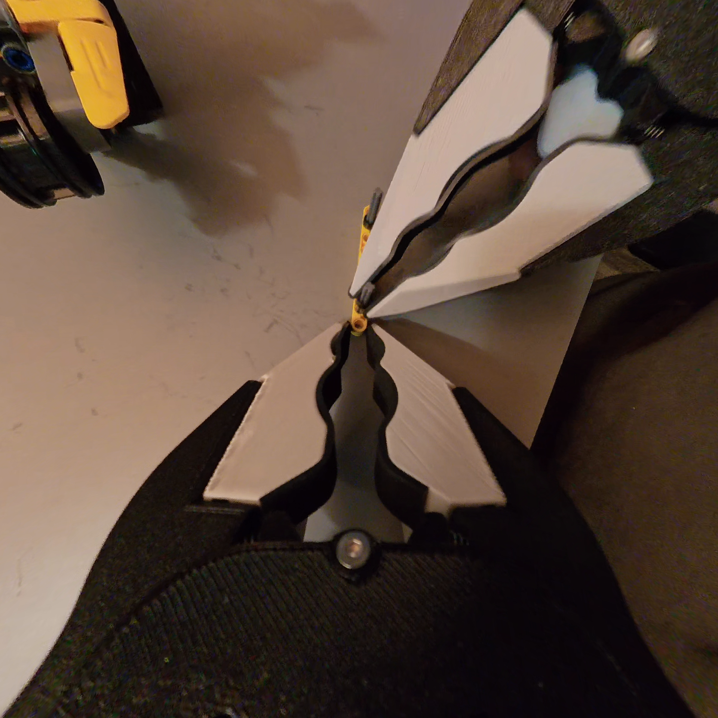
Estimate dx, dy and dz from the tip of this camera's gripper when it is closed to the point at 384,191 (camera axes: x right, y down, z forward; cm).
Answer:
(1.5, -8.3, 2.3)

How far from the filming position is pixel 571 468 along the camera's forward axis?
150 mm

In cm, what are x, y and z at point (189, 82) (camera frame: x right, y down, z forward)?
(-9.9, -16.2, 17.6)

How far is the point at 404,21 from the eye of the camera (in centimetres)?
20.7

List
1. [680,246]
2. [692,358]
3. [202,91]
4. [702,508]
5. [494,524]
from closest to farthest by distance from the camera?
[494,524]
[702,508]
[692,358]
[202,91]
[680,246]

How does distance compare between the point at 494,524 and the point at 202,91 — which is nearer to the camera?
the point at 494,524

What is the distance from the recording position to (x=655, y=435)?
0.14 metres

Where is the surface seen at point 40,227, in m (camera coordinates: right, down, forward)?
(-0.156, -0.064, 0.147)

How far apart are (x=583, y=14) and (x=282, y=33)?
0.631 feet

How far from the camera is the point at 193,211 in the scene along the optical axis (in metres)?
0.16

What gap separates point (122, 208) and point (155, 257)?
0.106ft

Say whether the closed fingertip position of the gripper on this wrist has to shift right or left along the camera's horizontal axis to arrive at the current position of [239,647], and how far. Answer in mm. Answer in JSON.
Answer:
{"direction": "left", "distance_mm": 16}

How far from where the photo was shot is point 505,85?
0.09 meters

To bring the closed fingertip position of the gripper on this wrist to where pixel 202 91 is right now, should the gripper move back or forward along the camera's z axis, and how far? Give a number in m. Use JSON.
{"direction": "forward", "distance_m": 0.023}

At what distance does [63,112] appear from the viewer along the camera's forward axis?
0.281 ft

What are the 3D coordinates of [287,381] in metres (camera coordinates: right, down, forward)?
(-0.023, 0.007, 0.097)

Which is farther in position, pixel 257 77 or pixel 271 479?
pixel 257 77

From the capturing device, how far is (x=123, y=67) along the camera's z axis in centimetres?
14.4

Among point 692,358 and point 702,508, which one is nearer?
point 702,508

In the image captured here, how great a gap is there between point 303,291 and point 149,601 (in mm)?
132

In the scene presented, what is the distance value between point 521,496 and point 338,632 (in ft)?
0.15

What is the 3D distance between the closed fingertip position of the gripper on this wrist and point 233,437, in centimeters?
8.9

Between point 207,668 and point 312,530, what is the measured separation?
0.323ft

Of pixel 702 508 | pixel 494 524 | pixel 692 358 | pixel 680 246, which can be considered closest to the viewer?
pixel 494 524

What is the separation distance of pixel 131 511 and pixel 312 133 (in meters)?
0.20

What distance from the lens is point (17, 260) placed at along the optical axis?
0.468 feet

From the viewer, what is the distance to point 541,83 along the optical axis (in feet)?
0.30
